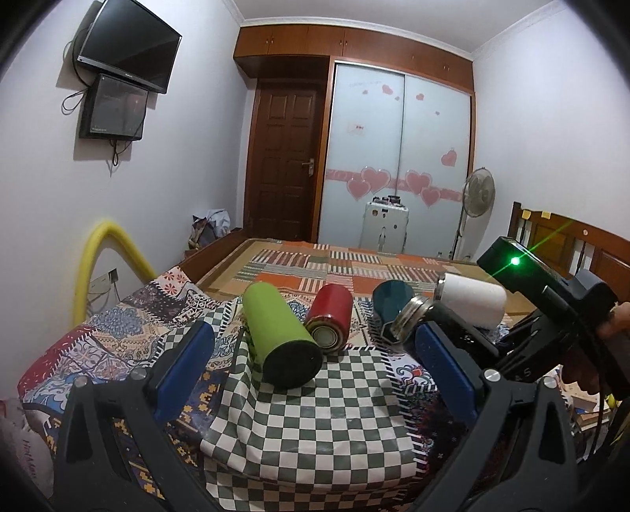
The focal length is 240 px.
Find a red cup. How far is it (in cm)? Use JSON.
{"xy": [331, 315], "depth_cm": 28.8}
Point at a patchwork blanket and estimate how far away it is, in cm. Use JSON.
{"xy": [315, 414], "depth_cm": 19.8}
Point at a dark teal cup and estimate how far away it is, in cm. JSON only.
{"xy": [390, 307], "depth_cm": 32.8}
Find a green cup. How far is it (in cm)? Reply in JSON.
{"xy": [280, 335], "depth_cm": 23.0}
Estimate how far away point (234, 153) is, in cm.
252.9
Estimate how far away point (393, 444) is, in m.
0.159
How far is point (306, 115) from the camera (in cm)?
254.9
